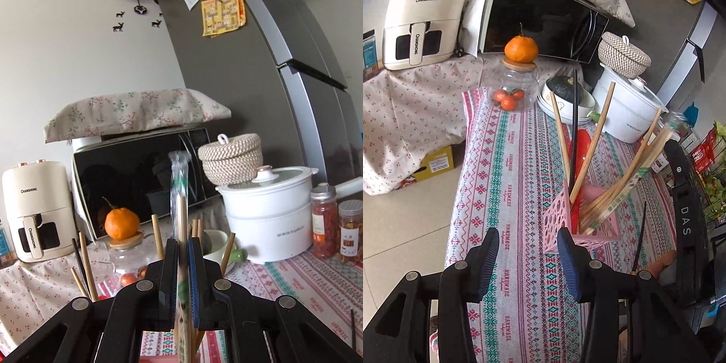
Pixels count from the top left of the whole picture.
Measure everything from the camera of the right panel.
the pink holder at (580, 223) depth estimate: 0.244m
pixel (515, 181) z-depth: 0.308m
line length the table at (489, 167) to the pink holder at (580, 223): 0.189m
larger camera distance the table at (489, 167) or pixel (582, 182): the table at (489, 167)
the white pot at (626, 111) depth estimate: 0.418m
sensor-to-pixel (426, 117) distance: 0.434m
